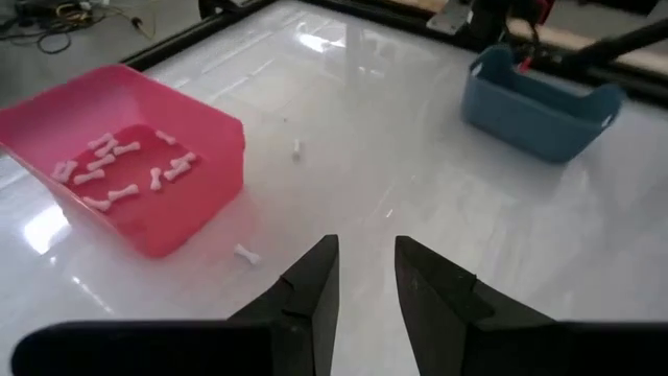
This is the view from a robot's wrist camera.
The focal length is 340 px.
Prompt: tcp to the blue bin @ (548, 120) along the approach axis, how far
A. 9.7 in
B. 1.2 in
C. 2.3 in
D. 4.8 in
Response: A. 9.7 in

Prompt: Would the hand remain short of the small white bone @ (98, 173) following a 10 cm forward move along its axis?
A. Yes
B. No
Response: A. Yes

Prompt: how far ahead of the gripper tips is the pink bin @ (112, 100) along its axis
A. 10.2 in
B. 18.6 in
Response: A. 10.2 in

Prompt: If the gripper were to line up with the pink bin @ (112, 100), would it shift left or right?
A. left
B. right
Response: A. left

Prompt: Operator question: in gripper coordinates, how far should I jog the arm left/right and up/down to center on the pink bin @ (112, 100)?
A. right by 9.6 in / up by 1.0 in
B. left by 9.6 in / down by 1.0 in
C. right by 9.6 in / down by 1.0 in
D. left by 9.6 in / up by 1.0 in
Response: D. left by 9.6 in / up by 1.0 in

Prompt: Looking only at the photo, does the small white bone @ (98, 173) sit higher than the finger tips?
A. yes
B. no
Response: A. yes

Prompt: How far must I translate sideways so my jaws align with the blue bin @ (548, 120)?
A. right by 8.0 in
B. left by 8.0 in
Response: A. right by 8.0 in

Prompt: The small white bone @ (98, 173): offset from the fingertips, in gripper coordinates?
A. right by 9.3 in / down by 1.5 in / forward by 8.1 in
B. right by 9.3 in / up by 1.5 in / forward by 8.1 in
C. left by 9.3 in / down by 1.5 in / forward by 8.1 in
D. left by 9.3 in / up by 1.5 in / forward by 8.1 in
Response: C. left by 9.3 in / down by 1.5 in / forward by 8.1 in

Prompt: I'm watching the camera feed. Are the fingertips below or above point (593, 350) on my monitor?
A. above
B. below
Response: A. above

